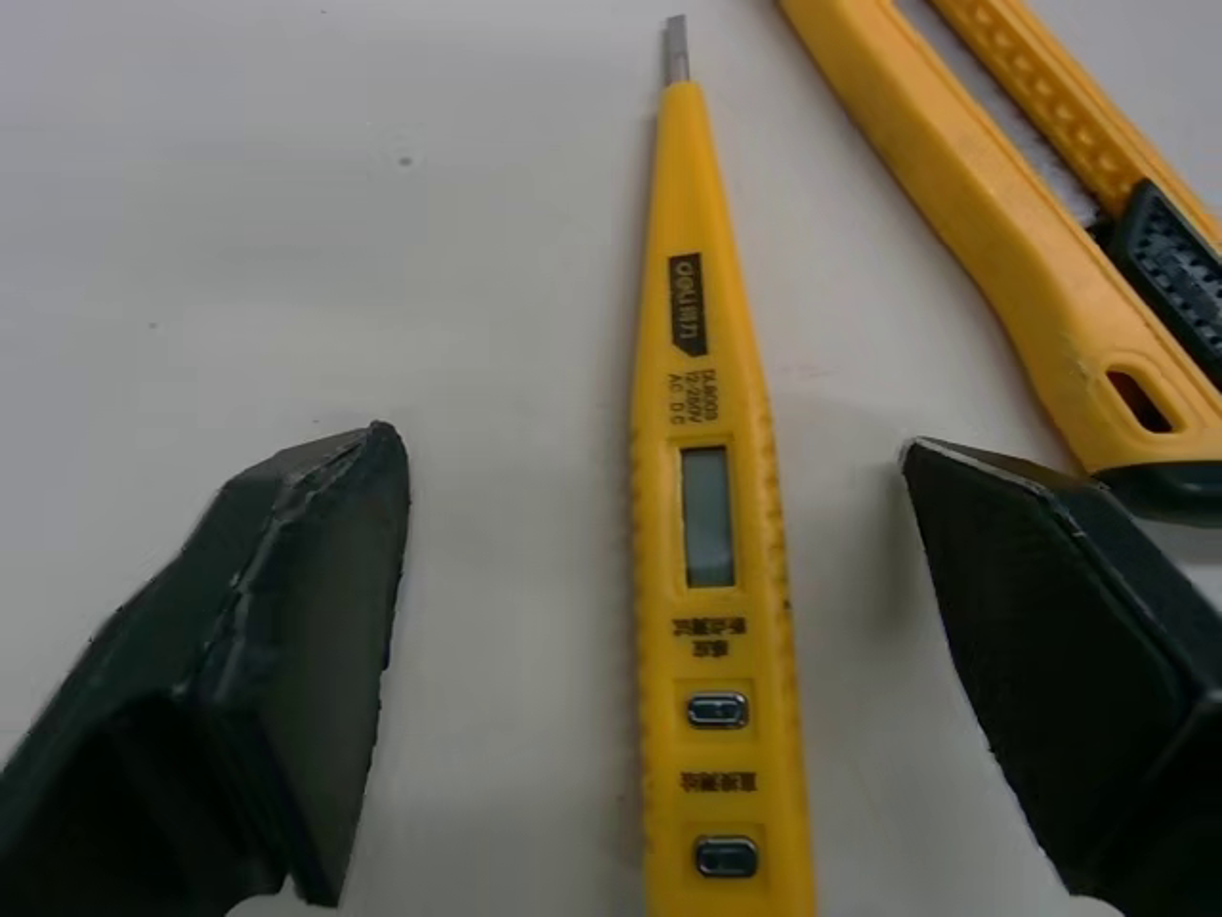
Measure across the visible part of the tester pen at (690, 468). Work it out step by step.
Real size ~ 1.7 cm
Edges: (633, 471), (776, 465)
Apparent size = sqrt((776 - 633)**2 + (471 - 465)**2) = 143 px
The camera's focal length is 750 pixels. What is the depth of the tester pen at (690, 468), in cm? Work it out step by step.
Distance from the camera = focal length * real size / apparent size = 750 * 1.7 / 143 = 8.9 cm
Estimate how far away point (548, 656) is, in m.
0.092
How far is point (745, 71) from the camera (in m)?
0.128
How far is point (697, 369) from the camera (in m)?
0.095
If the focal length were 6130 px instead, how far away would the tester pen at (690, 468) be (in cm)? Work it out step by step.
Distance from the camera = focal length * real size / apparent size = 6130 * 1.7 / 143 = 72.9 cm
